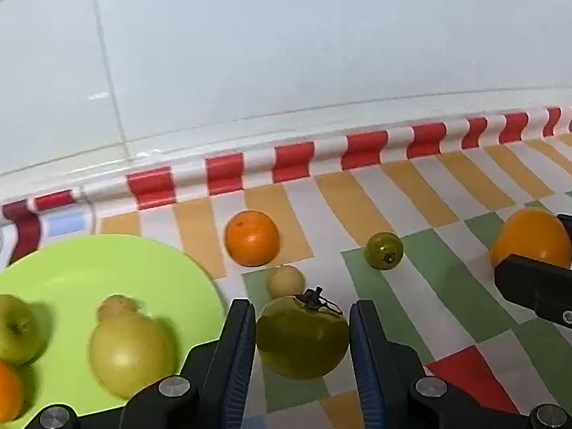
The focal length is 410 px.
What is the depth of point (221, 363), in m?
0.088
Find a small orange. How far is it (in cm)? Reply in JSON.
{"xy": [253, 240], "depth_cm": 28.8}
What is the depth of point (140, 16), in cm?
28.6
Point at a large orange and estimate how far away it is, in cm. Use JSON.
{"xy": [531, 232], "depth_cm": 14.0}
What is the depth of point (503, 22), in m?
0.386
